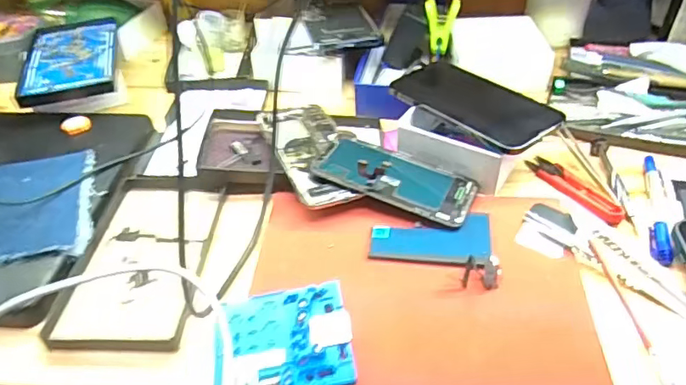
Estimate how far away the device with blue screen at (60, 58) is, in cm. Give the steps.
Edges: (21, 69), (115, 69)
Real size across the line of sight ≈ 10.8 cm
Apparent size = 115 - 21 = 94 px
Focal length ≈ 530 px
Distance = focal length * real size / apparent size = 530 * 10.8 / 94 = 60.9 cm
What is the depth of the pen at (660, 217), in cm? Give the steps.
Edges: (650, 156), (663, 266)
Real size across the line of sight ≈ 9.4 cm
Apparent size = sqrt((663 - 650)^2 + (266 - 156)^2) = 111 px
Distance = focal length * real size / apparent size = 530 * 9.4 / 111 = 44.9 cm
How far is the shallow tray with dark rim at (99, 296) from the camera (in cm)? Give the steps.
Edges: (127, 178), (127, 349)
Real size across the line of sight ≈ 14.4 cm
Apparent size = 349 - 178 = 171 px
Distance = focal length * real size / apparent size = 530 * 14.4 / 171 = 44.6 cm
